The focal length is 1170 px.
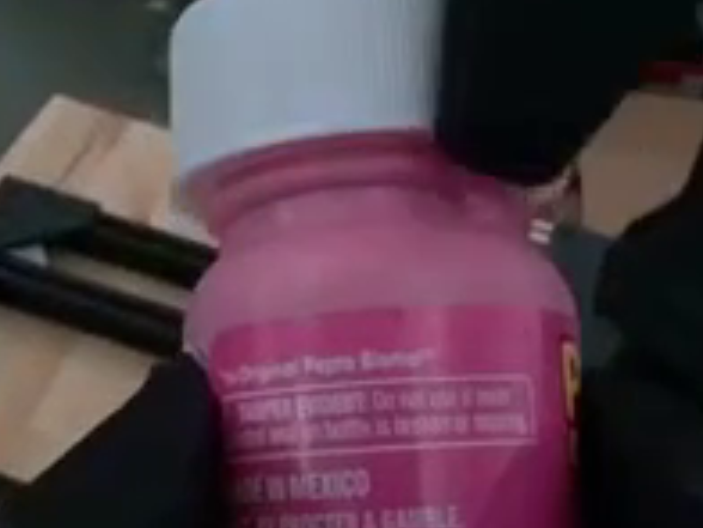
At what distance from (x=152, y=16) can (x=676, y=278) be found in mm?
2123

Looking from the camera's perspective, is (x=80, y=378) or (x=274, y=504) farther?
(x=80, y=378)

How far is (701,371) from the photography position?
1.693 ft

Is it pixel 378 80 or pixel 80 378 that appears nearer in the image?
pixel 378 80

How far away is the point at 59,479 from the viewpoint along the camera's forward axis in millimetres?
80

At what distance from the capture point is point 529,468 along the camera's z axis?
0.300 feet

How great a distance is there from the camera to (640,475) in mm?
88

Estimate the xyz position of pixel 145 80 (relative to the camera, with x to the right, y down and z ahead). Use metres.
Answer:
(-0.411, -0.364, 2.285)

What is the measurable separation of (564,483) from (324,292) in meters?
0.025

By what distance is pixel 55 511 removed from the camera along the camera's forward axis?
0.244ft

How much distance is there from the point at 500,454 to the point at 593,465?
0.033 ft

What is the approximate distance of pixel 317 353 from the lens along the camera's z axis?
0.091m

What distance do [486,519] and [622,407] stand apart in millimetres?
16

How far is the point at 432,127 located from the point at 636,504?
0.111 feet

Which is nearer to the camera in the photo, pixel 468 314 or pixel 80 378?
pixel 468 314

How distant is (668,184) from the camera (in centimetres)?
165.2

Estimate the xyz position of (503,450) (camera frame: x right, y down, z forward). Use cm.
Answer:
(1.2, 1.4, 9.1)

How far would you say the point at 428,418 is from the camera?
0.293 feet

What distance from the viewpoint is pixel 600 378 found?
0.342ft

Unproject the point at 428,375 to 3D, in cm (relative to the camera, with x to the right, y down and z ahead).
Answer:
(0.6, 0.9, 9.0)
